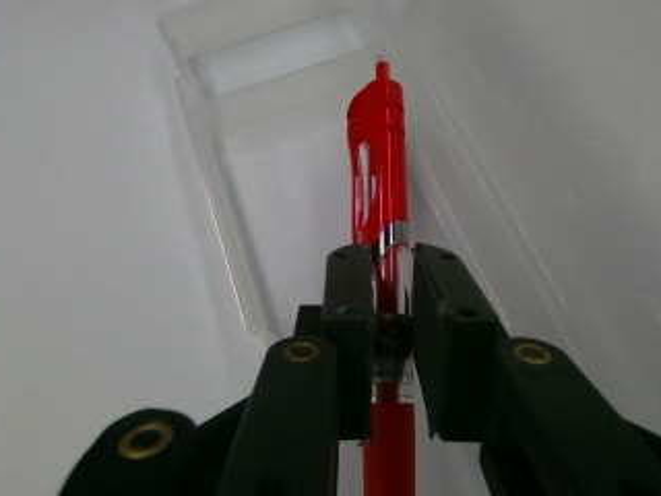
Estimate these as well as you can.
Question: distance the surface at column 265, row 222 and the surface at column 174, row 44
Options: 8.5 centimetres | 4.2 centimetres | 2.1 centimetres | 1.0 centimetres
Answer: 8.5 centimetres

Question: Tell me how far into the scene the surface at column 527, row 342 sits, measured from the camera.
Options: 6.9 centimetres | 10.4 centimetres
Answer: 6.9 centimetres

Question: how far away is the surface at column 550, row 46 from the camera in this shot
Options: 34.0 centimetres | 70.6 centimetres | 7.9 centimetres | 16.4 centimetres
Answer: 16.4 centimetres

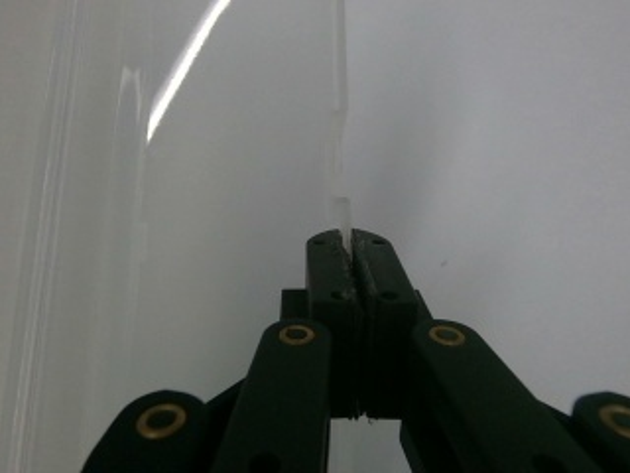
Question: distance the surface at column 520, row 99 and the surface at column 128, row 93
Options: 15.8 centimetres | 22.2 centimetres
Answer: 15.8 centimetres

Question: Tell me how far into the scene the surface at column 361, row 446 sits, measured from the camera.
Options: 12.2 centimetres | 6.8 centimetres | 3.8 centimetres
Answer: 12.2 centimetres

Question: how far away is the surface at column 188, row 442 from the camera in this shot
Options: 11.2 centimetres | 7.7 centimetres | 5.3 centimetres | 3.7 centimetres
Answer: 5.3 centimetres

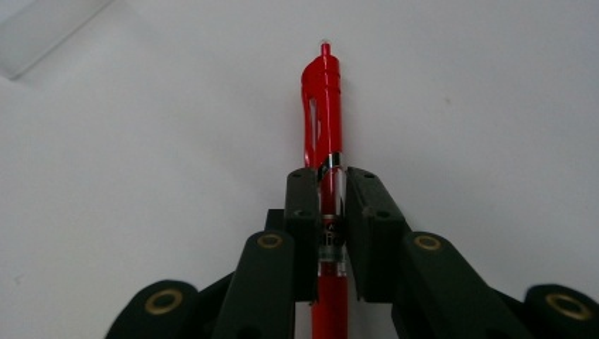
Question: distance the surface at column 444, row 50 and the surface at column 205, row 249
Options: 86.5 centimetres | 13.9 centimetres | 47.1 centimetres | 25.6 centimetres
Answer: 13.9 centimetres

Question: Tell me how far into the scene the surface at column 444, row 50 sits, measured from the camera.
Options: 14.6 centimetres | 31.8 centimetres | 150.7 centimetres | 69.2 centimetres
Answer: 14.6 centimetres

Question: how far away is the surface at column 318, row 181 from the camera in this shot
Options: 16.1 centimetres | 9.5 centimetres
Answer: 9.5 centimetres

